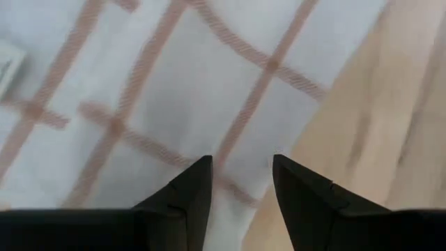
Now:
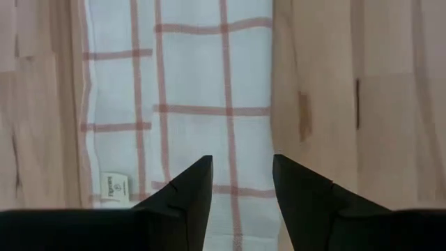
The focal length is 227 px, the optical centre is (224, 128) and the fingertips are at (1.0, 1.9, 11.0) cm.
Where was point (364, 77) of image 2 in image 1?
[423, 112]
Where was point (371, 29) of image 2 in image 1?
out of view
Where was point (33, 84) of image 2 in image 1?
out of view
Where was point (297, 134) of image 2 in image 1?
[344, 165]
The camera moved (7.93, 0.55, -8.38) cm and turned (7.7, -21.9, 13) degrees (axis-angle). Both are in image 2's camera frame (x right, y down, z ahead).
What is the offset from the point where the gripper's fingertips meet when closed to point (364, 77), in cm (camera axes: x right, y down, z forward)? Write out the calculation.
Same point in image 1: (423, 112)
Lens distortion: small
With the camera's turn undone = (423, 112) rotated by (-7.7, 21.9, -13) degrees = (648, 57)
Shift in x = 648 − 364 = 284 px
Pixels from centre = 648 − 224 = 424 px
Depth = (focal length × move right − pixels from centre × move ahead) ÷ shift = (227 × 7.93 − 424 × (-8.38)) ÷ 284 = (1800.11 − (-3553.12)) ÷ 284 = 5353.23 ÷ 284 = 18.8 cm
Right of the camera ≈ 11.8 cm
Down from the camera ≈ -4.2 cm
From the fingertips = (right, down, depth) − fingertips = (11.8, -4.2, 18.8) − (1.0, 1.9, 11.0) = (10.8, -6.1, 7.8) cm
Between the fingers? no
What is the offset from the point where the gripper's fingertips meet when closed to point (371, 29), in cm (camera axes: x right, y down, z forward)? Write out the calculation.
Same point in image 1: out of view, so can't triangulate
Estimated depth ≈ 18.1 cm
Right of the camera = (x − centre x) × depth ÷ focal length = (371 − 224) × 18.1 ÷ 227 = 11.7 cm
Down from the camera = (y − centre y) × depth ÷ focal length = (29 − 128) × 18.1 ÷ 227 = -7.9 cm
From the fingertips = (right, down, depth) − fingertips = (11.7, -7.9, 18.1) − (1.0, 1.9, 11.0) = (10.7, -9.8, 7.1) cm
Between the fingers? no
